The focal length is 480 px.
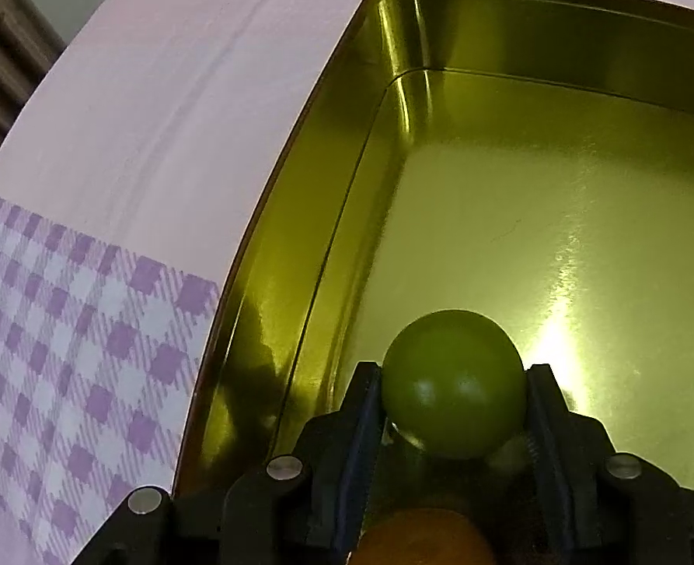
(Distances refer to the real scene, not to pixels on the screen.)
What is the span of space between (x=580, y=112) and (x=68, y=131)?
25.8cm

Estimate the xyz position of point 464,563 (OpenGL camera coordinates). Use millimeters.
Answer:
(23, -65, -94)

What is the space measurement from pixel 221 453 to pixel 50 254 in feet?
0.502

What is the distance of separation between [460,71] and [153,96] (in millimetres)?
151

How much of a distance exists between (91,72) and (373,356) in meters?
0.248

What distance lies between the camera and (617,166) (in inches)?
5.54

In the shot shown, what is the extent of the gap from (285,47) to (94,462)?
0.632ft

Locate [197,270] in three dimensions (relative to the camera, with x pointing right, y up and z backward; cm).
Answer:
(-5.5, 0.4, -17.0)

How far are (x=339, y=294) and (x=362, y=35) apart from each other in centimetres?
8.1

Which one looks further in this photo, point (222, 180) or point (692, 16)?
point (222, 180)

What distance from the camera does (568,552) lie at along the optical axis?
0.204ft

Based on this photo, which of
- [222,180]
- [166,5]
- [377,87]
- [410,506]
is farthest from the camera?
[166,5]

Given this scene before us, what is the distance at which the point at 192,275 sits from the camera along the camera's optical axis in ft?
0.556

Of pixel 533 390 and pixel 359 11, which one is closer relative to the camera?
pixel 533 390

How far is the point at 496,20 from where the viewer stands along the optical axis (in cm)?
13.8

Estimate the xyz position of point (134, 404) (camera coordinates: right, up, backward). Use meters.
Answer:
(-0.079, -0.044, -0.159)

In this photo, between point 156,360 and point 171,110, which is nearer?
point 156,360

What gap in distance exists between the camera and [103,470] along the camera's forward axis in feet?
0.508

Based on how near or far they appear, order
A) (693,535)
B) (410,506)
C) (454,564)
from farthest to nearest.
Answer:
(410,506)
(454,564)
(693,535)

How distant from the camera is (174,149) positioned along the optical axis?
0.645 feet

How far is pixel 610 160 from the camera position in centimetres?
14.2

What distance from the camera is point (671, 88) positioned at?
132mm

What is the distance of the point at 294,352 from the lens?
14.3 centimetres
